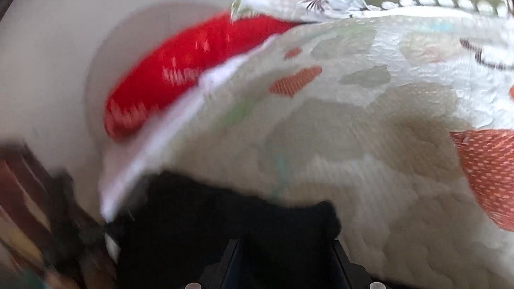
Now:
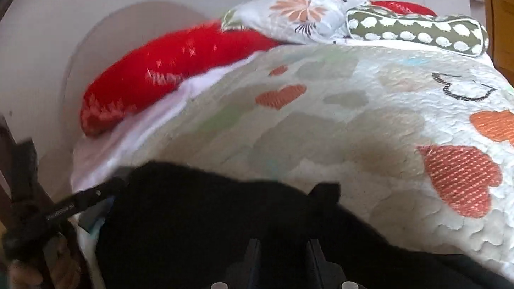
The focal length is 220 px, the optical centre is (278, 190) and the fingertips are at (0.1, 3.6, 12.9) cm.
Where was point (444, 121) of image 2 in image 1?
[481, 97]
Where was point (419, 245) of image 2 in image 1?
[445, 271]
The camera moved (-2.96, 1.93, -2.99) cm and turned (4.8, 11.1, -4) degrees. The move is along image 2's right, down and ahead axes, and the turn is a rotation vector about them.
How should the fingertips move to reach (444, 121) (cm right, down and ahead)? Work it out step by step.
Match in image 1: (481, 97)
Lens distortion: too large to triangulate
Depth by eye ≈ 19.3 cm
Right of the camera ≈ 19.4 cm
Down from the camera ≈ -8.1 cm
From the fingertips = (right, down, depth) − fingertips = (19.4, -8.1, 19.3) − (0.1, 3.6, 12.9) = (19.3, -11.7, 6.4) cm
Is that point where the fingertips would close? no
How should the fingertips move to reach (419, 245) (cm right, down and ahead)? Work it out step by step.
Match in image 1: (445, 271)
Lens distortion: too large to triangulate
Depth by eye ≈ 13.2 cm
Right of the camera ≈ 10.2 cm
Down from the camera ≈ 4.0 cm
From the fingertips = (right, down, depth) − fingertips = (10.2, 4.0, 13.2) − (0.1, 3.6, 12.9) = (10.1, 0.4, 0.3) cm
Is that point where the fingertips would close? no
